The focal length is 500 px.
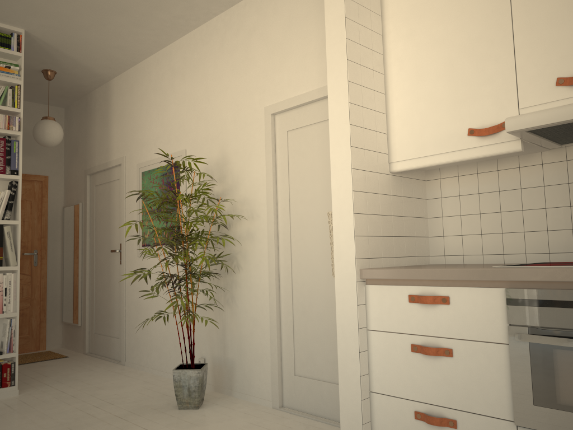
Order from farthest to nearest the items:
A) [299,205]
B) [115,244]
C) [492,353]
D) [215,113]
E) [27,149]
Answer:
[27,149] > [115,244] > [215,113] > [299,205] > [492,353]

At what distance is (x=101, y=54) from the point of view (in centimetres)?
457

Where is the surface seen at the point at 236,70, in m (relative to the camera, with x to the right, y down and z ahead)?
(-0.37, -1.05, 3.71)

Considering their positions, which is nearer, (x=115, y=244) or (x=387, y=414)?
(x=387, y=414)

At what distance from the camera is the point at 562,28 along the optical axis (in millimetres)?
1807

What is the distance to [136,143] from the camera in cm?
477

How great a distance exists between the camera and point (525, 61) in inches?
74.6

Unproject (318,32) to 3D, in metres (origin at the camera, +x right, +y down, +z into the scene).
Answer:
(0.20, -1.13, 3.13)

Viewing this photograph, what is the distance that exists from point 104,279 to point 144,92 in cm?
199

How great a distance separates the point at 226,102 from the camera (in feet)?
12.4

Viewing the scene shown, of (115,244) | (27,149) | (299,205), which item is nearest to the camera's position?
(299,205)

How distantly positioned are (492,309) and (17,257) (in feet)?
11.7

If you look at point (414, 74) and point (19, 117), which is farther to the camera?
point (19, 117)

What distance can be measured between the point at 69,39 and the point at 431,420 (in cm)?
407

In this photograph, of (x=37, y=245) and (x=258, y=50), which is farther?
(x=37, y=245)

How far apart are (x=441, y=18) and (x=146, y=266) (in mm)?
3350

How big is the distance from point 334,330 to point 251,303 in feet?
2.41

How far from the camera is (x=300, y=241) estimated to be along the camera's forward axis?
3.22 meters

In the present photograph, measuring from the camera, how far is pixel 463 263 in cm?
239

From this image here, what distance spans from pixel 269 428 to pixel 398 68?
2.10 m

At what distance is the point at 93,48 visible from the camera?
14.6 ft

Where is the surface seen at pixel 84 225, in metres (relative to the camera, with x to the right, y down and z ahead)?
(-2.27, 0.16, 5.57)

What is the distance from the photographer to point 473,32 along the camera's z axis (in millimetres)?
2050
